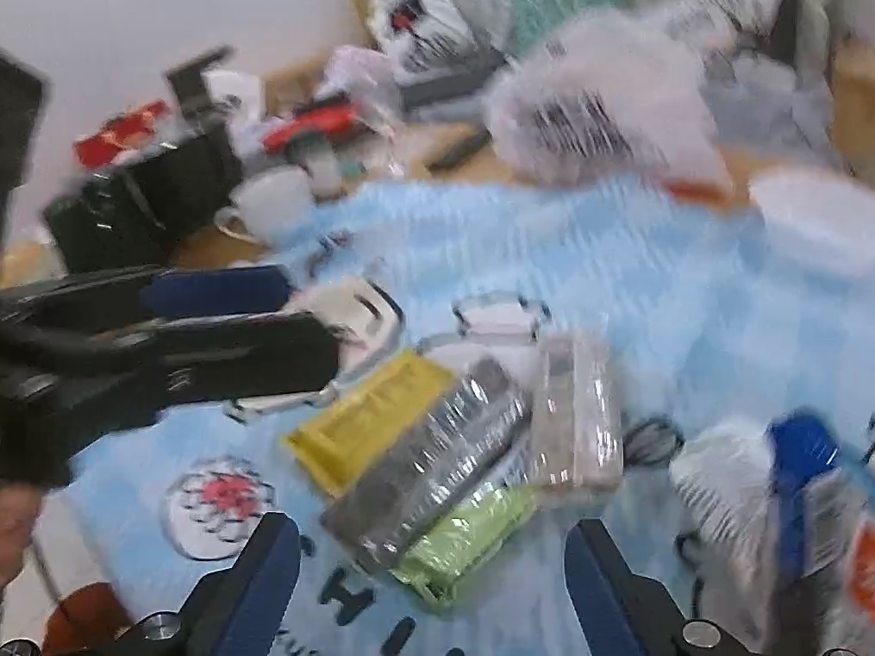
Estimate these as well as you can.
Operator: Depth reading at the blue-orange packet at (866, 554) in cm? Answer in JSON.
Robot: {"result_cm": 14.2}
Operator: Can the hand, opened 5.9 cm, get around the dark bar at (428, 476)? Answer in JSON.
Robot: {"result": true}
Operator: I'd like to know the width of the green packet at (471, 538). [cm] Answer in JSON.
Robot: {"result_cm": 2.7}
Operator: I'd like the distance from the camera to the white mug at (272, 202). [cm] Answer in JSON.
Robot: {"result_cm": 49.6}
Operator: Can you tell me whether the green packet at (471, 538) or the striped bag at (720, 485) is closer to the camera? Answer in JSON.
Robot: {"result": "striped bag"}
Operator: Distance of the blue-orange packet at (866, 554) relative to the dark bar at (428, 476) in cm? Answer in JSON.
Robot: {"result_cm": 19.7}
